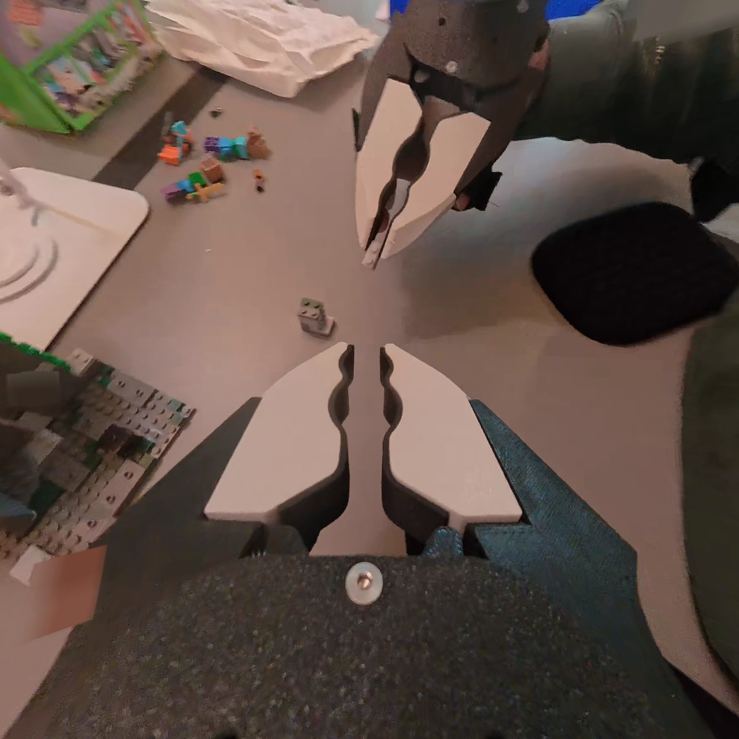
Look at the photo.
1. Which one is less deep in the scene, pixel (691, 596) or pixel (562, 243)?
That's pixel (691, 596).
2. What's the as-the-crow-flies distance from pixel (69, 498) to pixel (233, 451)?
21.5 centimetres or so.
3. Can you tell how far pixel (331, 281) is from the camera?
Roughly 28.3 centimetres.
